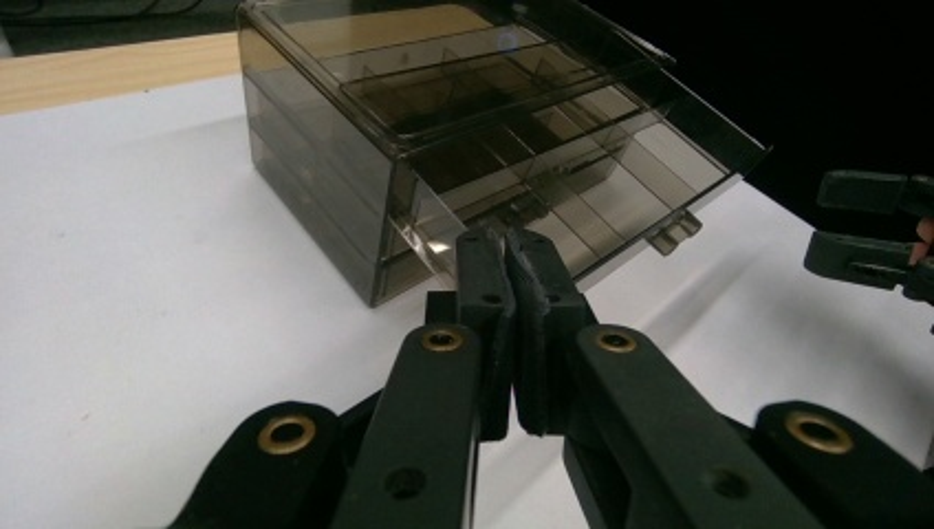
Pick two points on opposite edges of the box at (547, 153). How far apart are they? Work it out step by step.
Actual span: about 31.2 cm
Endpoints: (252, 153), (763, 153)
Span in the image = 763 - 252 = 511 px
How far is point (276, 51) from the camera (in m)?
0.220
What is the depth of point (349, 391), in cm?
22.8
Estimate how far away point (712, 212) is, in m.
0.402
